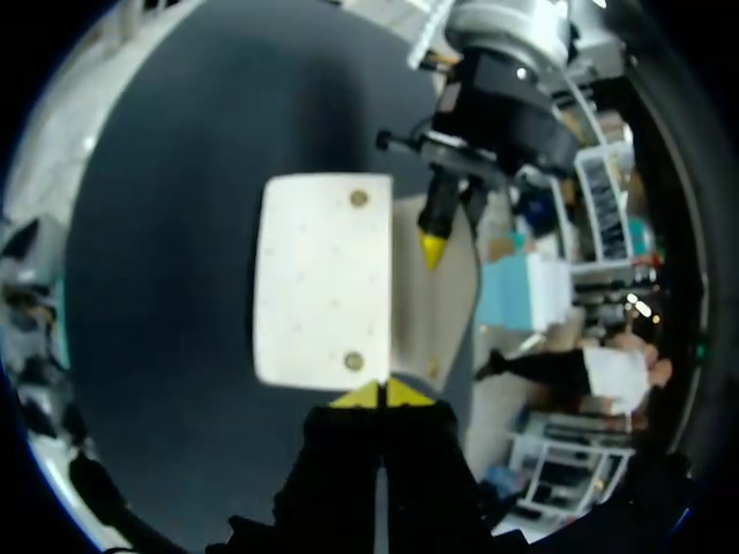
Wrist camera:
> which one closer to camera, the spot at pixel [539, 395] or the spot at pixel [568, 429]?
the spot at pixel [568, 429]
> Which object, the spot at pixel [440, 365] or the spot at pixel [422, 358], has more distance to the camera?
the spot at pixel [422, 358]
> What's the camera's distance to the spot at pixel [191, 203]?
19.9cm
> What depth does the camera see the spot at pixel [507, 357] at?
238.8cm
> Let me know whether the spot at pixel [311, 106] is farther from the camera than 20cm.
yes
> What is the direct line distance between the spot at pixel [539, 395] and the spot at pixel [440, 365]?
378.2cm
